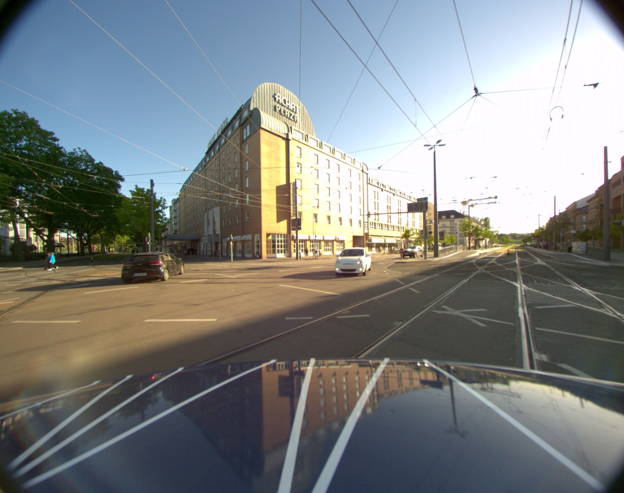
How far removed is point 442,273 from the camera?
10500 mm

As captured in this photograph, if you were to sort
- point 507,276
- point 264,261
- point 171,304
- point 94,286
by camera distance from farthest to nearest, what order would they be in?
point 264,261, point 94,286, point 507,276, point 171,304

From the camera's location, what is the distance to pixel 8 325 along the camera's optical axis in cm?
497

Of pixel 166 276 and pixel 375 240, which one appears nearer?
pixel 166 276

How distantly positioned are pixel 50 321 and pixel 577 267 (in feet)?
73.5

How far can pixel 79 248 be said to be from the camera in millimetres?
60952

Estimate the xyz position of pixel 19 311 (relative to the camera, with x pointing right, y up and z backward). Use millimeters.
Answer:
(-8320, -1769, -6208)

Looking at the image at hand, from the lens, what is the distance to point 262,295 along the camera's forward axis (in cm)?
773

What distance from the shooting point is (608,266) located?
12.3m

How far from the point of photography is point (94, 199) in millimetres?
37440

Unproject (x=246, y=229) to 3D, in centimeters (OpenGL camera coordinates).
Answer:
(-1110, 320, -3647)

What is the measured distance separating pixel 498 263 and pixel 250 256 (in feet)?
103

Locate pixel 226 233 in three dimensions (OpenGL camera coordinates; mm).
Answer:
(-17511, 3121, -44071)

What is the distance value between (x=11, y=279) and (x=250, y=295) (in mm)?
17206

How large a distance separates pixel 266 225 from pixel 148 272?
22.9 meters

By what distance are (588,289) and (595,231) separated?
8068cm

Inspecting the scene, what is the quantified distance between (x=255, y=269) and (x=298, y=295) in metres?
10.4

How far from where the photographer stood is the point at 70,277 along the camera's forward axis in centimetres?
1344

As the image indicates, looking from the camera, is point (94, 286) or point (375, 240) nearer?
point (94, 286)

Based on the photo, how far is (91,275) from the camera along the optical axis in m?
14.6

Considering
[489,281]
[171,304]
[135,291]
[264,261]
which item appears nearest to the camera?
[171,304]

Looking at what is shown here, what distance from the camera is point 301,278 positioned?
11564 mm

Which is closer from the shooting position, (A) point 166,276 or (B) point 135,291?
(B) point 135,291
